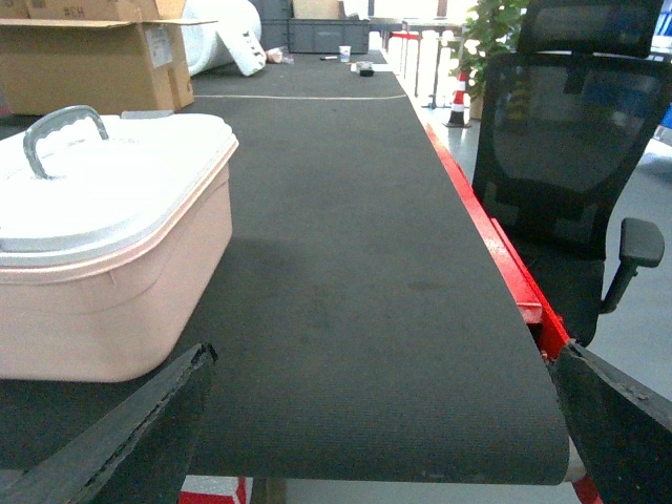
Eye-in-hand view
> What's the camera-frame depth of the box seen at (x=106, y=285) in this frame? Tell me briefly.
About 29.2cm from the camera.
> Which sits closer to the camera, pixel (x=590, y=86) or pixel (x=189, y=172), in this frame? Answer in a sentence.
It's pixel (x=189, y=172).
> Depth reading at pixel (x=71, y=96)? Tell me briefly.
Depth: 117.9cm.
